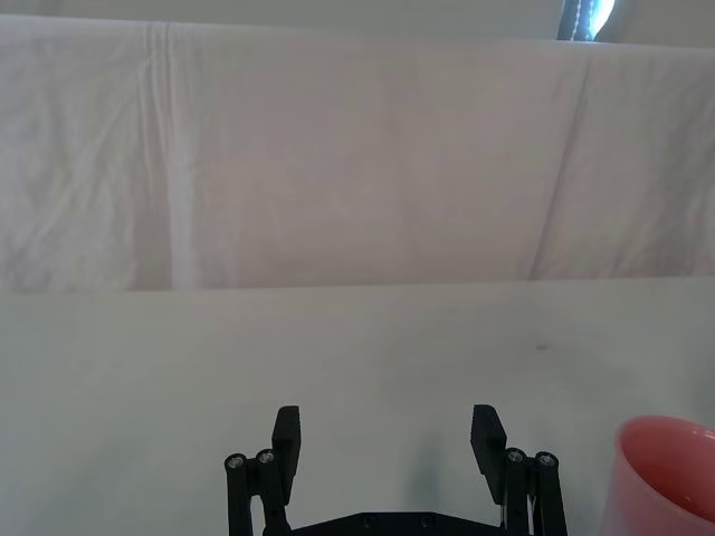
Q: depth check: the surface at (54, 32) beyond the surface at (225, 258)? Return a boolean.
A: false
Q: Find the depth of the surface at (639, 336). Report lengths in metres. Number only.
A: 0.496
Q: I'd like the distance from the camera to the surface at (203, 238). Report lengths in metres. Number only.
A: 0.587
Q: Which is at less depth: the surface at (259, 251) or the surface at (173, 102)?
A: surface at (173, 102)
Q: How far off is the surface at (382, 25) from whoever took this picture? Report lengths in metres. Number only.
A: 0.575
